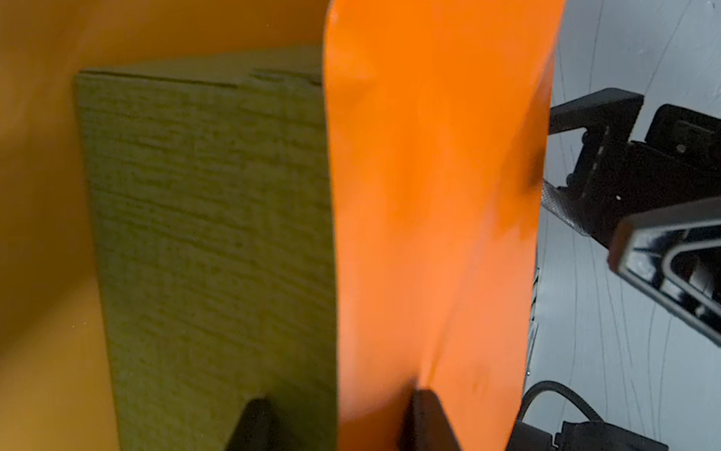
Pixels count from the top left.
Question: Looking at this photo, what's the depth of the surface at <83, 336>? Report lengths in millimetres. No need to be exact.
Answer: 111 millimetres

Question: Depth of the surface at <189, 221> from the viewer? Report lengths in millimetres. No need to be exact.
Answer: 86 millimetres

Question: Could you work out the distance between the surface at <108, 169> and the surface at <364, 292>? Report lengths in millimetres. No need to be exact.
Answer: 57 millimetres

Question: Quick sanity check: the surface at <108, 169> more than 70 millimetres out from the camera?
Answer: yes

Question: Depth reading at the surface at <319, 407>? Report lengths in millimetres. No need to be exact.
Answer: 80 millimetres

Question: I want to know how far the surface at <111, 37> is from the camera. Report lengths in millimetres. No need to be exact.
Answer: 99 millimetres

